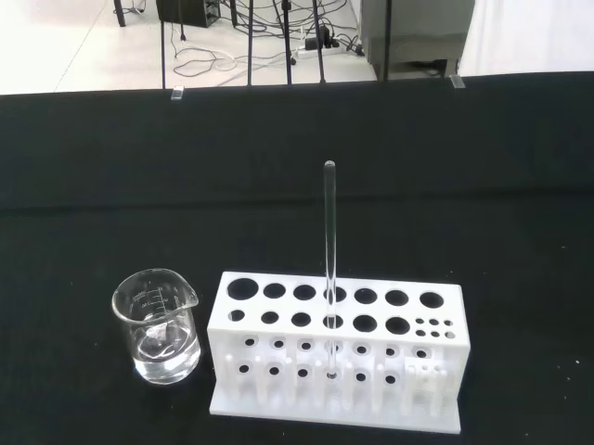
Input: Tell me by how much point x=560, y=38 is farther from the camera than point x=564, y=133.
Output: 55.4 cm
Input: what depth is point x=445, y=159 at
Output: 82.9 cm
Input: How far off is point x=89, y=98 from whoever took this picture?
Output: 98.4 cm
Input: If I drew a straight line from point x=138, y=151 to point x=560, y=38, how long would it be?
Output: 111.4 cm
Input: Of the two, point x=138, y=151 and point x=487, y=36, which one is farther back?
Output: Point x=487, y=36
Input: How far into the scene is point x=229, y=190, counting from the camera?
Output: 78.6 cm
